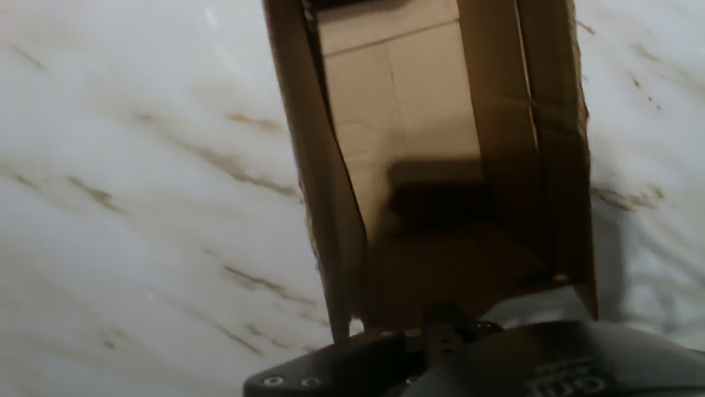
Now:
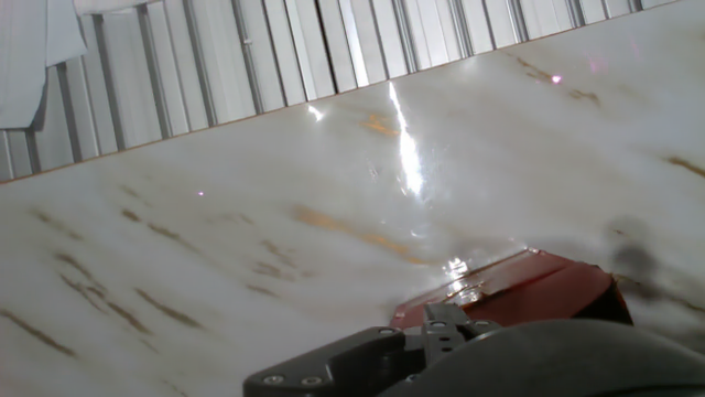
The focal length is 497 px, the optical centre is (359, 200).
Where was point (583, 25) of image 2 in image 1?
out of view
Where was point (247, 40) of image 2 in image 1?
out of view
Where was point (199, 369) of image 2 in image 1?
[51, 34]
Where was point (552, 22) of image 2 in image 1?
out of view
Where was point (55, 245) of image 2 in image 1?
out of view
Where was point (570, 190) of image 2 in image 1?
out of view
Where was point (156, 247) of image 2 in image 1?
out of view
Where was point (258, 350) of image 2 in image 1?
[118, 18]
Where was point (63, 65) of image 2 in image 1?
out of view
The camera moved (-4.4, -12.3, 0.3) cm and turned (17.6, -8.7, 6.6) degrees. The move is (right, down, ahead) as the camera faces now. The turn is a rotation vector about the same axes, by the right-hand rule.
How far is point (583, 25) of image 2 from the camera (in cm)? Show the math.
In image 1: out of view, so can't triangulate
Depth by eye ≈ 39.9 cm
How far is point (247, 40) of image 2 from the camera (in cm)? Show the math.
In image 1: out of view, so can't triangulate
Depth by eye ≈ 43.9 cm
